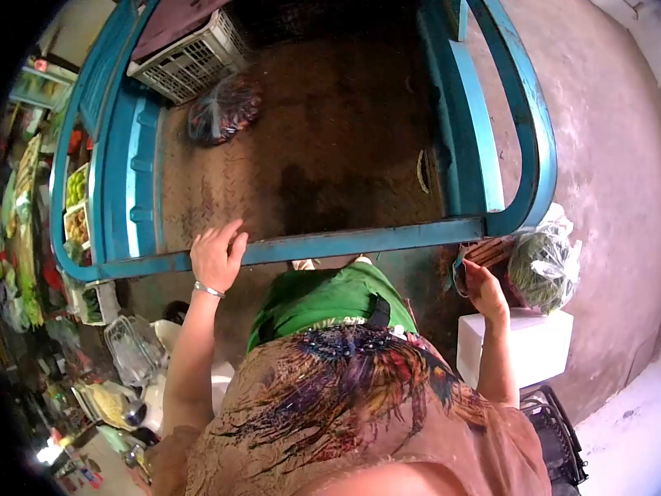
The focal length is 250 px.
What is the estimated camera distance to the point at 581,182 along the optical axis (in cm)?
86.5

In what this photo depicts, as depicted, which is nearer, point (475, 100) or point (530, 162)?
point (530, 162)

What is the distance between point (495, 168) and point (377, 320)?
319mm

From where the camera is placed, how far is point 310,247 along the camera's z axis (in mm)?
409

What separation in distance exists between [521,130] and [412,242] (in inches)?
9.55

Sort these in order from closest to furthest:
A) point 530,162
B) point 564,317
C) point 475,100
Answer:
point 530,162
point 475,100
point 564,317

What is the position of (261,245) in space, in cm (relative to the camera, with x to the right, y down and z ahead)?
(-11.4, -0.5, 40.7)

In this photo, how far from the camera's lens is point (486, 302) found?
453mm

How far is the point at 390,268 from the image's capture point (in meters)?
1.293

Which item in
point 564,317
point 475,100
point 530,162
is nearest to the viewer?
point 530,162

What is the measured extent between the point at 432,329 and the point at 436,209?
816 mm

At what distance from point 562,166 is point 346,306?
59.15 inches

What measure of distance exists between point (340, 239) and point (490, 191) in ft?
0.869

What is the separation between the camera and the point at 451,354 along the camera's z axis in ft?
3.798

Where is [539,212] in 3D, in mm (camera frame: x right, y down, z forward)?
(260, -46, 238)

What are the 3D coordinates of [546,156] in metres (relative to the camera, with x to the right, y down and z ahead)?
(0.244, -0.109, 0.200)

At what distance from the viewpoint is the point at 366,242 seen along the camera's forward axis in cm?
40.5

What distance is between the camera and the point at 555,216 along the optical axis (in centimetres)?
90.5

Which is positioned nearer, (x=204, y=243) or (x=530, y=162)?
(x=530, y=162)

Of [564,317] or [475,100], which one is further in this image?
[564,317]

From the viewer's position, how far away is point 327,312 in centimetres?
38.6

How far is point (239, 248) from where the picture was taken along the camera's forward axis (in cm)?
39.4

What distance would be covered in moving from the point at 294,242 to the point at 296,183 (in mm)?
398
